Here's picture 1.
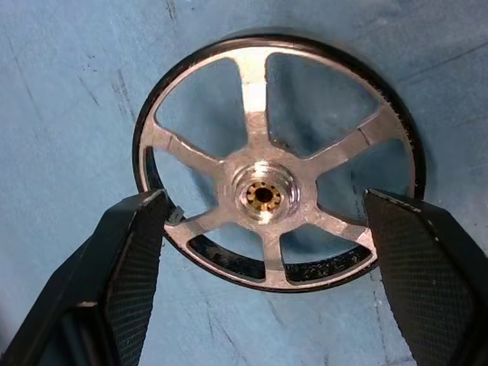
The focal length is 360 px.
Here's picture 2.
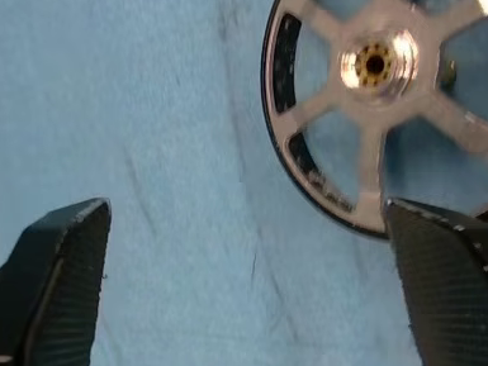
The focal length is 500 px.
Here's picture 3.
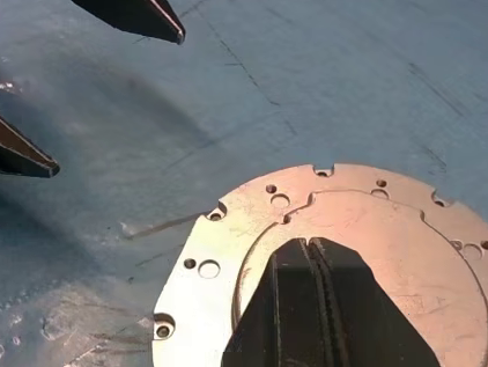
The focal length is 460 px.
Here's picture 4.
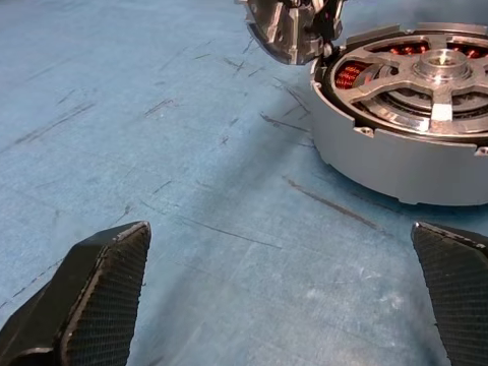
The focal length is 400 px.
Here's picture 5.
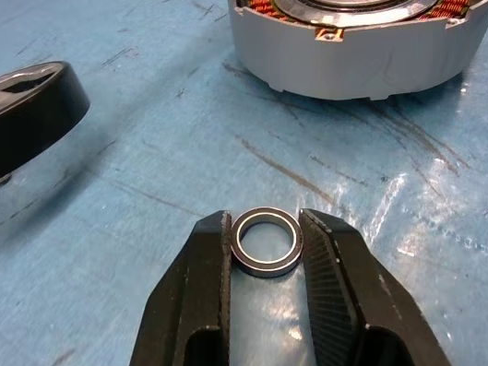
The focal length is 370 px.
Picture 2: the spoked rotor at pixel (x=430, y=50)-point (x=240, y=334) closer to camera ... The spoked rotor at pixel (x=430, y=50).
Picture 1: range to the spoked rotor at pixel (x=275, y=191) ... 10 cm.
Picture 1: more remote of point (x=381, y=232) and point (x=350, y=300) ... Point (x=350, y=300).
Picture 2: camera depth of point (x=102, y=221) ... 10 cm.
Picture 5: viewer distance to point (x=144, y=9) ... 21 cm.
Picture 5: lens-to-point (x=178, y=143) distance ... 13 cm.
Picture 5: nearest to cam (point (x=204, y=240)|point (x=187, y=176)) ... Point (x=204, y=240).
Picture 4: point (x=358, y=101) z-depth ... 14 cm.
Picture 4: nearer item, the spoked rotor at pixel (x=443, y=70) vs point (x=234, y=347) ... Point (x=234, y=347).
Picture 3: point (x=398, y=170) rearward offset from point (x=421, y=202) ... 7 cm.
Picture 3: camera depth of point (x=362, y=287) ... 7 cm.
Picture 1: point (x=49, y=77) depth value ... 17 cm.
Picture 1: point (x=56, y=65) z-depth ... 17 cm.
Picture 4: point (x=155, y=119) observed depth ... 21 cm.
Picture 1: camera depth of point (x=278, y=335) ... 16 cm.
